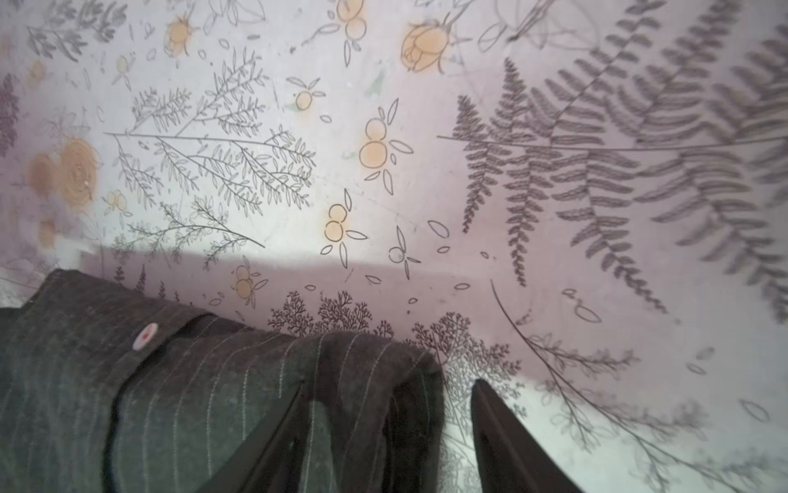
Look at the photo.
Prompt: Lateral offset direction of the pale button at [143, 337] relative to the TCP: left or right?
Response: left

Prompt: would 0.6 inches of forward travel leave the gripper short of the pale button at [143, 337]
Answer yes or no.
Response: Yes

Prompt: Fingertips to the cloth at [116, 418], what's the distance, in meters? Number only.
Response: 0.101

